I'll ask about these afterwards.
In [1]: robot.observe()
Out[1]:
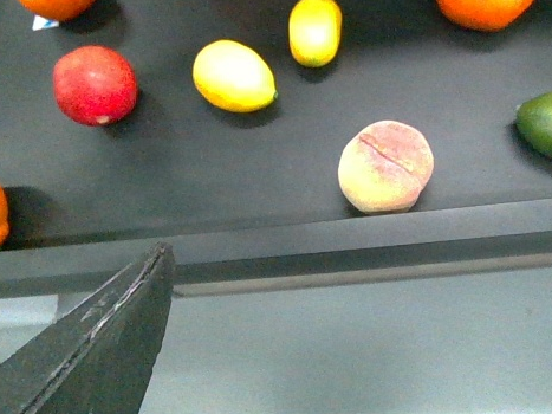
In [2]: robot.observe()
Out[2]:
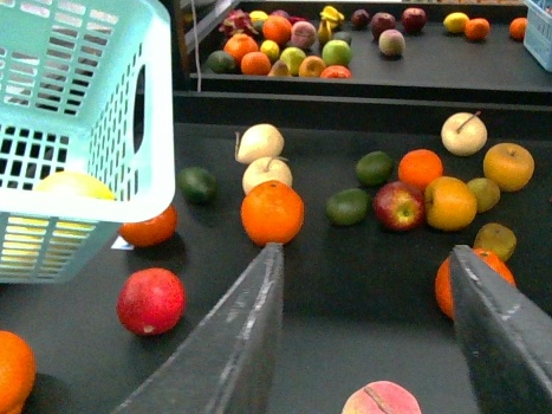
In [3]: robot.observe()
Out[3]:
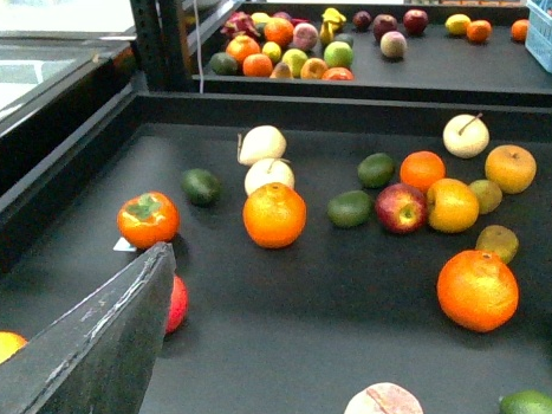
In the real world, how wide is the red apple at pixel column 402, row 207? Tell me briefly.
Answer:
The width of the red apple at pixel column 402, row 207 is 8.0 centimetres.
